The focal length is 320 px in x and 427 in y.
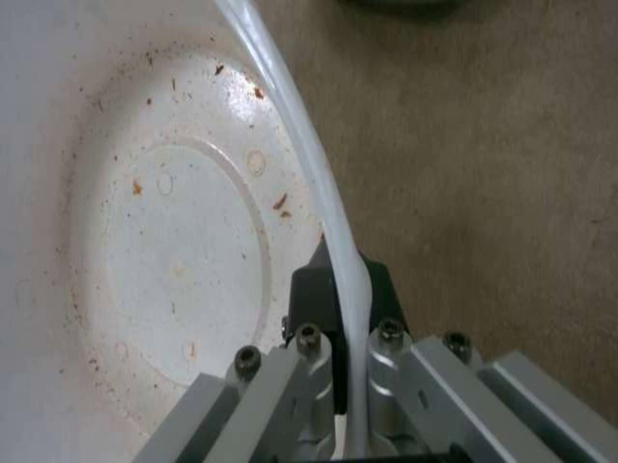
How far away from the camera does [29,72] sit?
159mm

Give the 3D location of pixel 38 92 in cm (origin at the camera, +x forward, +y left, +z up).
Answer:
(16.5, 14.3, 5.6)

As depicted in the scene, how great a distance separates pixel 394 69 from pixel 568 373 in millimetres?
556

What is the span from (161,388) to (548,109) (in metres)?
0.69

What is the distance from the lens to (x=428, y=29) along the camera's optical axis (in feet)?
2.07

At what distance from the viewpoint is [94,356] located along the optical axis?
7.94 inches

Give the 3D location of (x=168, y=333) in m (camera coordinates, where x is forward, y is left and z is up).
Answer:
(0.196, 0.088, -0.047)

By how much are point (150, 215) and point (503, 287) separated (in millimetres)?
646

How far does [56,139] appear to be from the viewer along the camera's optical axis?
17.9cm

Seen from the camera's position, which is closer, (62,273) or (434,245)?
(62,273)

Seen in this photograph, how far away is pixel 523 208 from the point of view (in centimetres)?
59.0

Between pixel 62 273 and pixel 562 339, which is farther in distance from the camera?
pixel 562 339

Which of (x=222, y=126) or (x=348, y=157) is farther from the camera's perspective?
(x=348, y=157)

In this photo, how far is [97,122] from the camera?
0.18 m

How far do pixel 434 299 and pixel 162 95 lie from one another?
24.64 inches

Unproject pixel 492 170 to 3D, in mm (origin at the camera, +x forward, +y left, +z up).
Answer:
(607, -358, 91)

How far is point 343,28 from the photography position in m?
0.70

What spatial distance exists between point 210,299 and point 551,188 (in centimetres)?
63.8

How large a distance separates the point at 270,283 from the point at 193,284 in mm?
49

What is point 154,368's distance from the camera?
0.654 ft

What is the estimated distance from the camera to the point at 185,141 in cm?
18.1
